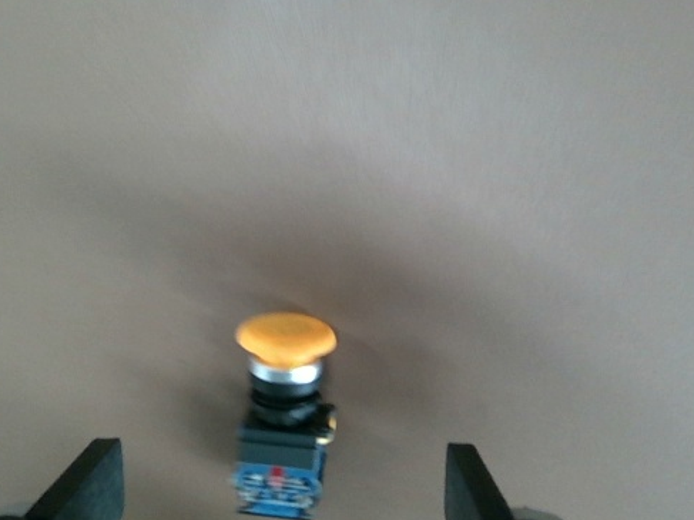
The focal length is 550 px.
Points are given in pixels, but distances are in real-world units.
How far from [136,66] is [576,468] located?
254 mm

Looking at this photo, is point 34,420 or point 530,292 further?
point 34,420

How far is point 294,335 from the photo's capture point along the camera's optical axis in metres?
0.220

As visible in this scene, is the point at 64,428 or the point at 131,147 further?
the point at 64,428

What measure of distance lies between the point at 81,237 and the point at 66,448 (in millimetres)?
102

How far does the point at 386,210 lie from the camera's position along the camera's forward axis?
0.227m

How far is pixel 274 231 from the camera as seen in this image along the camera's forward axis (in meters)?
0.231

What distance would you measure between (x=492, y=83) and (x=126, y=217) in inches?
6.31

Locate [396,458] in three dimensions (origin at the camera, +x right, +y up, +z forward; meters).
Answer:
(0.022, -0.089, 0.248)

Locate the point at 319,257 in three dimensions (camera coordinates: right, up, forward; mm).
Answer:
(-12, 1, 232)

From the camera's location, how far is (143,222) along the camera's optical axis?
23.3 cm

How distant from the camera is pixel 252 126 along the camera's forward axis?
223 mm

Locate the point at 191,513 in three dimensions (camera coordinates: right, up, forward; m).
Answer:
(-0.073, -0.120, 0.257)

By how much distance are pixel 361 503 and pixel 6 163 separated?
21.8 cm

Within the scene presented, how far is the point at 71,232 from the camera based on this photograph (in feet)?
0.770

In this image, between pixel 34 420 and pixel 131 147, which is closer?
pixel 131 147

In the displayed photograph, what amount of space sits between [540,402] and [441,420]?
0.142 ft

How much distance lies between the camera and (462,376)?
0.239 metres

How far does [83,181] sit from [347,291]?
0.122m

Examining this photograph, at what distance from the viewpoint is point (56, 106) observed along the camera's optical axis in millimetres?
225

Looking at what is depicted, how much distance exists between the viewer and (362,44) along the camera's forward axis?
216 millimetres
